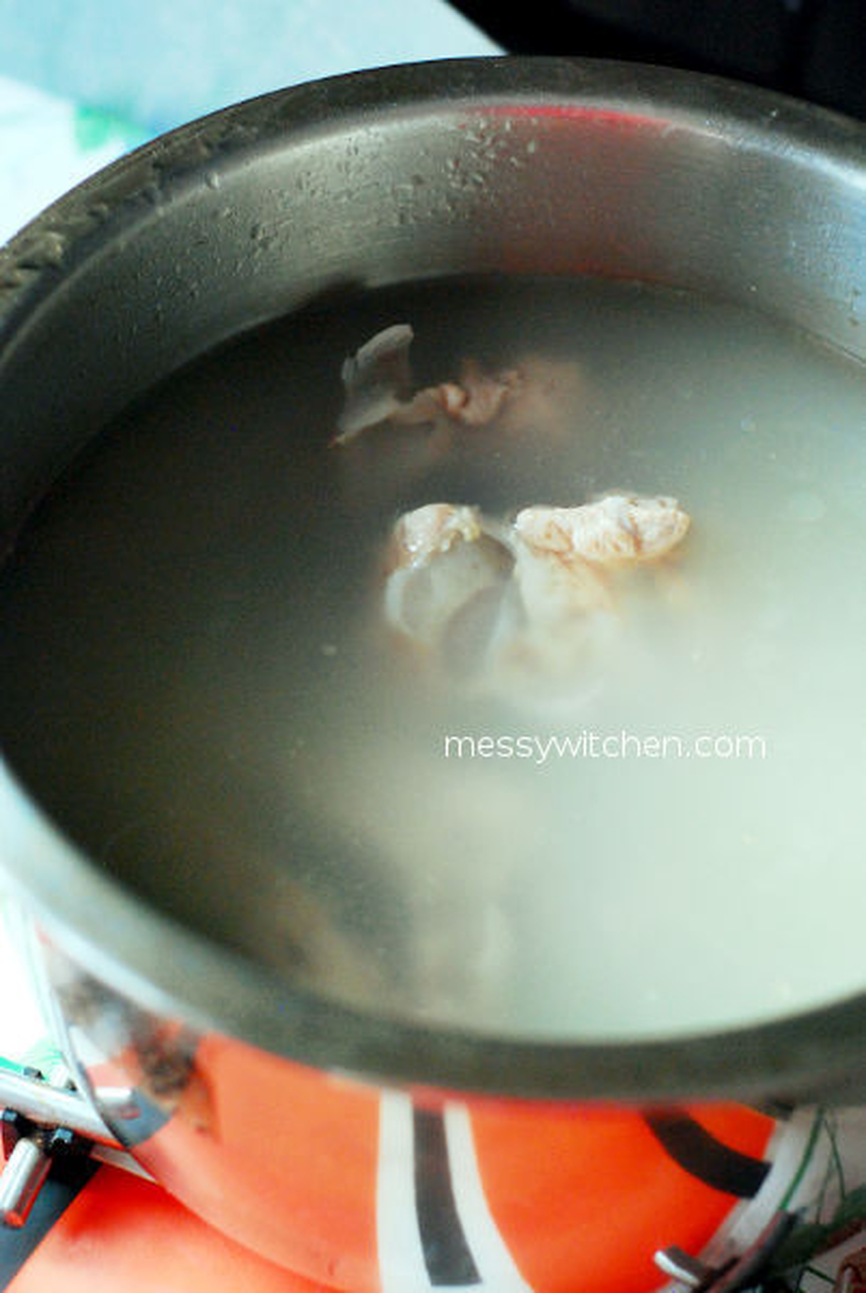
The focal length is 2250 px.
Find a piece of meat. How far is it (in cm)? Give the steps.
Location: (522, 585)
Edge pixels: (386, 619), (683, 535)
Size in the image = √((683 − 386)² + (619 − 535)²) = 309 px
Real size ≈ 7.5 cm
Depth = focal length × real size / size in the image = 2250 × 7.5 / 309 = 54.6 cm
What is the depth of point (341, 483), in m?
0.571
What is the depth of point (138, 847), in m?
0.492
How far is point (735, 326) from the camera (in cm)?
60.3
